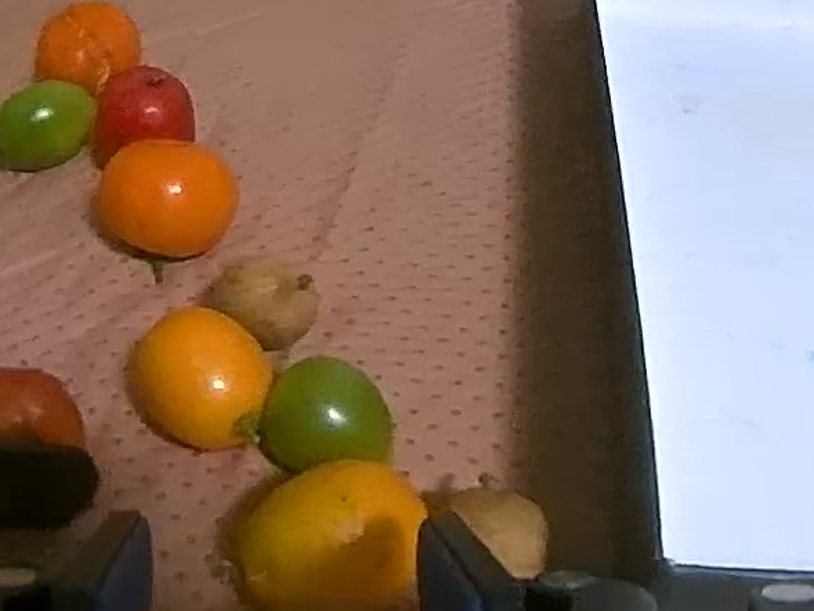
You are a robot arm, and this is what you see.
How much jaw opening does the small orange fruit at pixel <167, 198> require (inches)? Answer: Somewhere near 1.6 inches.
